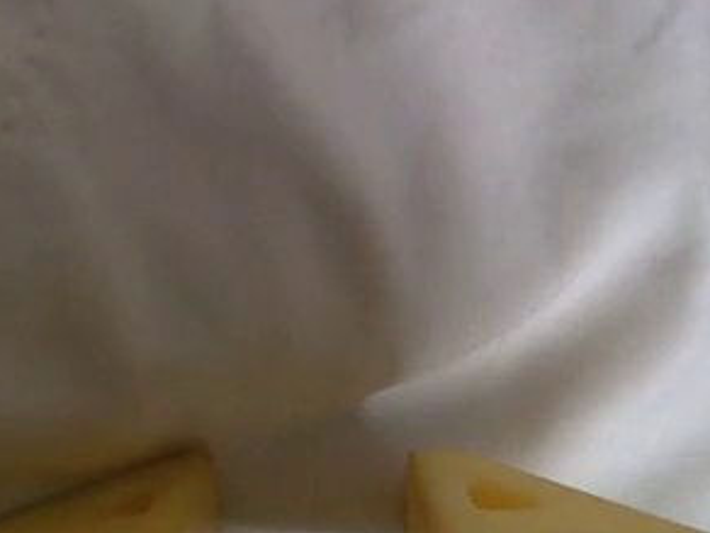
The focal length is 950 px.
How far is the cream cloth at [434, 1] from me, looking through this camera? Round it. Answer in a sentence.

The depth of the cream cloth at [434, 1] is 12 centimetres.

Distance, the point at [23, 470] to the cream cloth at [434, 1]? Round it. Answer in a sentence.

The estimated distance from the cream cloth at [434, 1] to the point at [23, 470] is 7 centimetres.

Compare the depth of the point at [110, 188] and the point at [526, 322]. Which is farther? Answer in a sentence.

In this photo, of the point at [110, 188] and the point at [526, 322], the more distant one is the point at [526, 322].

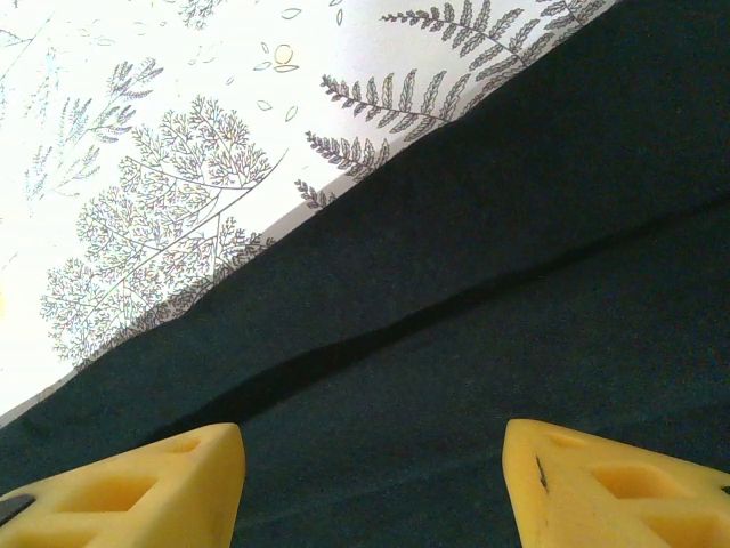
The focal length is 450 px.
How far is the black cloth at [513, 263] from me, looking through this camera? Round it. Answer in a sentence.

The depth of the black cloth at [513, 263] is 14 centimetres.

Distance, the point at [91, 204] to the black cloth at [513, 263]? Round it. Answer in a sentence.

The estimated distance from the black cloth at [513, 263] to the point at [91, 204] is 19 centimetres.

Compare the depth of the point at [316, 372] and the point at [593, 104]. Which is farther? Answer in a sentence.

In this photo, of the point at [316, 372] and the point at [593, 104], the more distant one is the point at [316, 372].

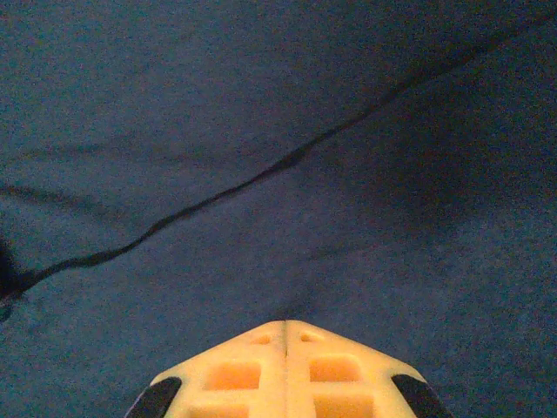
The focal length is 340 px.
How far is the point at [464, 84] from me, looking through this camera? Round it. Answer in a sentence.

The depth of the point at [464, 84] is 12 centimetres.

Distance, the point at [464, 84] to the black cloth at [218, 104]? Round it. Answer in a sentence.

The estimated distance from the black cloth at [218, 104] to the point at [464, 84] is 10 centimetres.

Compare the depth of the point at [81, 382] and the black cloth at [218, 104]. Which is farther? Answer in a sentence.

In this photo, of the point at [81, 382] and the black cloth at [218, 104], the more distant one is the point at [81, 382].

